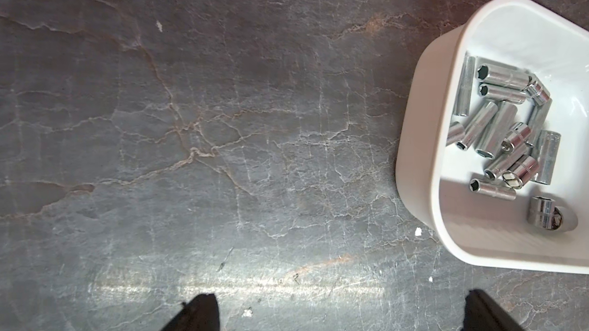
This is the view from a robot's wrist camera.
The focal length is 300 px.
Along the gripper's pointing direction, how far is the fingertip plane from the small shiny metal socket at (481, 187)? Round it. 6 in
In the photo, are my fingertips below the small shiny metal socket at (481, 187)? Yes
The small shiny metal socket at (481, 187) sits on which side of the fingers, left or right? Right
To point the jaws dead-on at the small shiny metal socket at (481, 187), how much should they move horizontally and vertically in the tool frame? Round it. 5 in right; 3 in down
